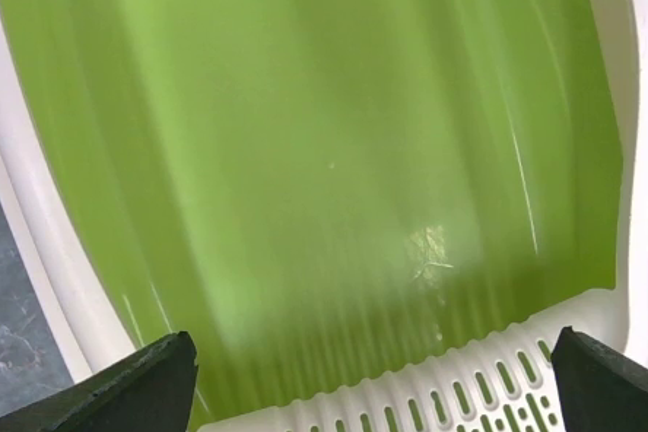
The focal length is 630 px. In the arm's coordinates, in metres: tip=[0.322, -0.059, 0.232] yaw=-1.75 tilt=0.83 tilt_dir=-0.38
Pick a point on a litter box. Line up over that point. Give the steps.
Litter box: pixel (318, 113)
Spot straight below the gripper: (298, 271)
Offset right in the picture ≈ 0.013 m
Offset up in the picture ≈ 0.091 m
Picture right, in the arm's axes = (cos(yaw), sin(yaw)) = (cos(-1.75), sin(-1.75)) = (-0.178, -0.984)
Picture up, in the arm's axes = (-sin(yaw), cos(yaw)) = (0.984, -0.178)
Move = offset right · picture right + offset up · picture up = 0.013 · (-0.178, -0.984) + 0.091 · (0.984, -0.178) = (0.087, -0.029) m
Goal = tip + move = (0.322, -0.059) + (0.087, -0.029) = (0.409, -0.088) m
Distance to move = √(0.087² + (-0.029)²) = 0.092 m
Lined up to begin with (within 0.02 m)? 0.092 ≥ 0.02, so no
